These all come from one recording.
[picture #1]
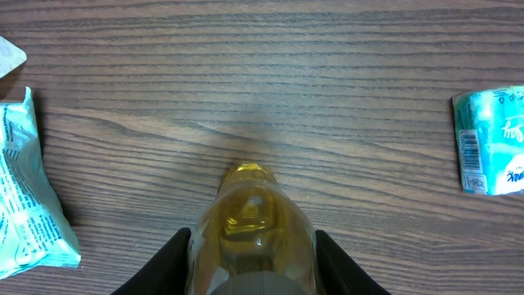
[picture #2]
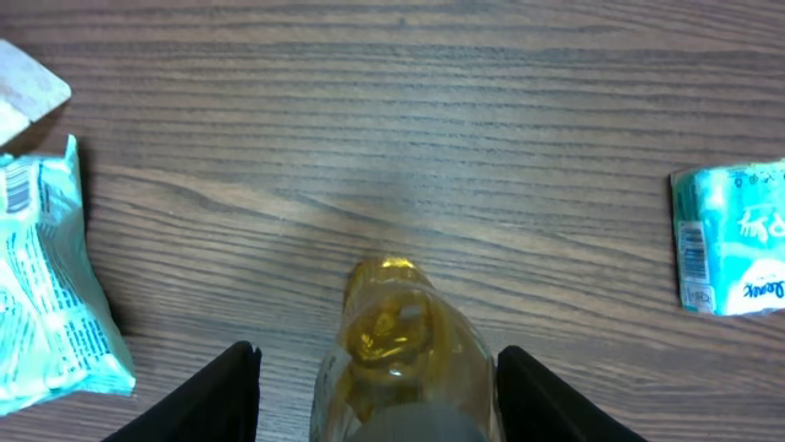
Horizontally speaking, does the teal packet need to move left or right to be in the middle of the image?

Left.

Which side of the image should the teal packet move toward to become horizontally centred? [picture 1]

Left.

